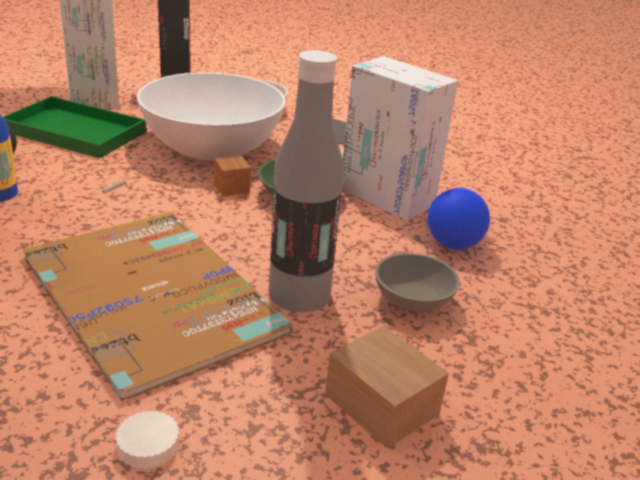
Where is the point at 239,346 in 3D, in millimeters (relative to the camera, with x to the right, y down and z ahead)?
(-67, 89, 598)

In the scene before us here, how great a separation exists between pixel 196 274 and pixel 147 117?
27.9cm

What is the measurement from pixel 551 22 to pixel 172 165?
119.1 cm

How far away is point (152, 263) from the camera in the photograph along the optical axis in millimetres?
693

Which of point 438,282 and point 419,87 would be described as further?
point 419,87

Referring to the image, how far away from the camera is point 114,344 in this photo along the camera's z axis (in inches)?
23.13

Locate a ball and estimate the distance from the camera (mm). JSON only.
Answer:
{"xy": [458, 218], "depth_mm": 735}

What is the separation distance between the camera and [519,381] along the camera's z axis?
0.601m

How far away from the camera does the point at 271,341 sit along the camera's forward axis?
0.620m

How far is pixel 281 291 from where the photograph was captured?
2.146 ft

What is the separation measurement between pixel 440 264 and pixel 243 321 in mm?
205

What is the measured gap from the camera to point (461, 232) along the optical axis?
29.07 inches

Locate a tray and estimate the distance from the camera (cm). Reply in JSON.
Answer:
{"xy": [75, 126], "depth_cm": 97.2}

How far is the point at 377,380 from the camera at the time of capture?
52.5cm

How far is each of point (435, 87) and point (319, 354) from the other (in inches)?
12.61

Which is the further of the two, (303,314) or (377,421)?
(303,314)

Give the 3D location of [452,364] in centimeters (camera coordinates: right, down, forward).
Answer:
(11.4, 10.7, 61.3)

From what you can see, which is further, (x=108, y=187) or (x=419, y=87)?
(x=108, y=187)

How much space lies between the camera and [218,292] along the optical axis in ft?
2.167
